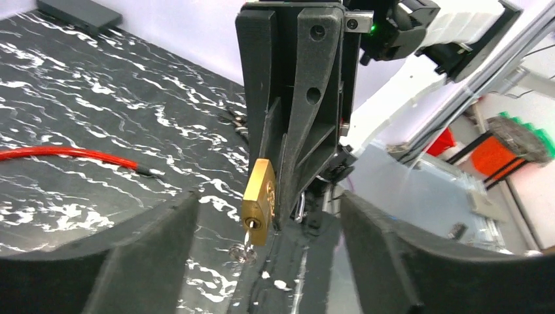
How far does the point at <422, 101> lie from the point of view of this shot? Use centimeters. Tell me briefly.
The range from the camera to the point at <422, 101> is 72.1 cm.
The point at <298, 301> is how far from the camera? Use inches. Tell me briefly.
The distance between the lens and the point at <298, 301> is 17.9 in.
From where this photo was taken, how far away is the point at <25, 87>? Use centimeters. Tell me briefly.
From where the picture was taken, the point at <25, 87> is about 53.4 cm away.
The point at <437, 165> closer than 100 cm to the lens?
Yes.
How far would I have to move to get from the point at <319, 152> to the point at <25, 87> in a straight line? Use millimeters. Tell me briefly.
distance from the point at <319, 152> to the point at <25, 87> is roughly 618 mm
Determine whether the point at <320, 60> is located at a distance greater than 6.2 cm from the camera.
Yes.
